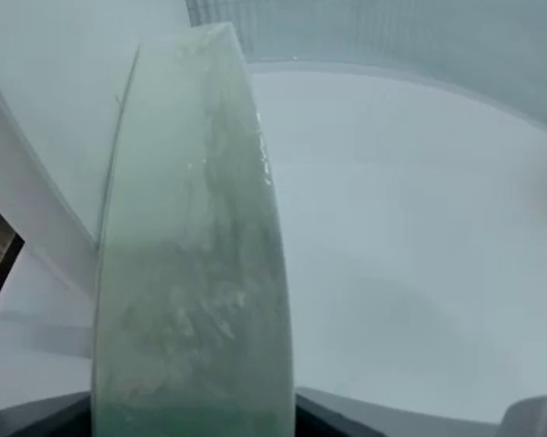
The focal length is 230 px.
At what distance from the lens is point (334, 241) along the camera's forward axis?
0.554 m

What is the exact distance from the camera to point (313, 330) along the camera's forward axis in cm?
41.0

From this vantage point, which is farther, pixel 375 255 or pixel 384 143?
pixel 384 143

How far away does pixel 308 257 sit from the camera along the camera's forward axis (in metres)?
0.518

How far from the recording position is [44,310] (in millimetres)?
335

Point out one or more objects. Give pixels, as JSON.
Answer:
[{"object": "folder", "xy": [191, 319]}]

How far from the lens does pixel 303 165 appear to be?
0.742 meters

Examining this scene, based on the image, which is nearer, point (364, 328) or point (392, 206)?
point (364, 328)

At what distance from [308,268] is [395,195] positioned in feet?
1.228

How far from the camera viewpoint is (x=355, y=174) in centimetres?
73.1

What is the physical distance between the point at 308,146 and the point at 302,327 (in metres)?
0.533

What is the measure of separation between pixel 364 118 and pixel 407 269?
0.435 metres

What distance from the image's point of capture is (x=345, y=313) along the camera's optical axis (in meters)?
0.441

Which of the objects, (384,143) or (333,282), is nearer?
(333,282)

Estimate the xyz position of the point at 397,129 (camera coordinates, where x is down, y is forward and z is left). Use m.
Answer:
(-0.280, 0.745, -0.387)

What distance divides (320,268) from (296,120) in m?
0.418

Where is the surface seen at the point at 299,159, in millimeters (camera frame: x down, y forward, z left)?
(-184, 774, -82)

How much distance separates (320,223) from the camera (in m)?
0.588
